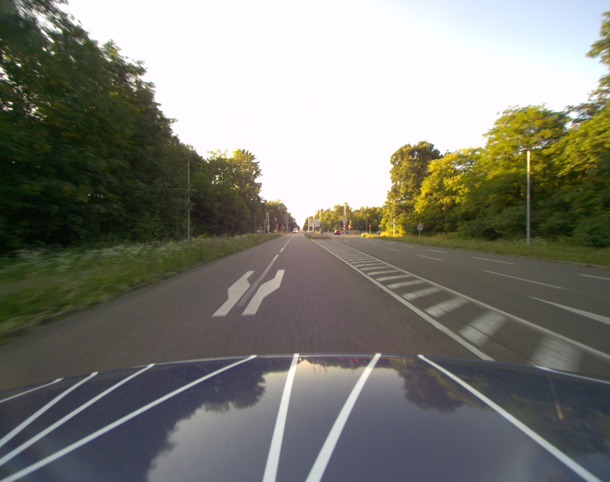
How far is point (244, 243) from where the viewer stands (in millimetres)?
22478

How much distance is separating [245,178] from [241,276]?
137ft

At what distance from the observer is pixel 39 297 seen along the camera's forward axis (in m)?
4.60

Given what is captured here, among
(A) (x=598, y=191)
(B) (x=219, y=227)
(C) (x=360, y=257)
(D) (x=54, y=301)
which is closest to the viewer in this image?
(D) (x=54, y=301)

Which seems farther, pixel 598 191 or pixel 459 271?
pixel 598 191

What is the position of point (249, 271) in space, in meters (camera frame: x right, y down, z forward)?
(-2.31, 1.24, 9.94)

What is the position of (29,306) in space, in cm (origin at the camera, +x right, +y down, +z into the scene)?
(-496, 116, 420)

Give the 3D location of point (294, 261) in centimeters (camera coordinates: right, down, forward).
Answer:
(-58, 105, 1258)

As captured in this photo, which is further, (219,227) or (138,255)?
(219,227)

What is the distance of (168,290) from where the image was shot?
23.3 ft

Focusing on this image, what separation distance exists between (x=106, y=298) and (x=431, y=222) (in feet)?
153

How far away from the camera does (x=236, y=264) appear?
12.3 m

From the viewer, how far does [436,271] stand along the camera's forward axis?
33.3 ft

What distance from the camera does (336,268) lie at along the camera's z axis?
33.7ft

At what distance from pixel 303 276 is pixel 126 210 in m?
12.9

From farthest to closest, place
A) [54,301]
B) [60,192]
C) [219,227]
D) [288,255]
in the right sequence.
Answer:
1. [219,227]
2. [288,255]
3. [60,192]
4. [54,301]

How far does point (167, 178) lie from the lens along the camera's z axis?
17.5 metres

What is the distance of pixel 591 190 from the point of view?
20.4 meters

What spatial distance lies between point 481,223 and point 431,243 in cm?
599

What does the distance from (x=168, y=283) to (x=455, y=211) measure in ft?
169

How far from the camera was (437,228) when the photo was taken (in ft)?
139

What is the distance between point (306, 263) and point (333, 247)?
9328 millimetres

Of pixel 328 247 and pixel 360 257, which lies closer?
pixel 360 257
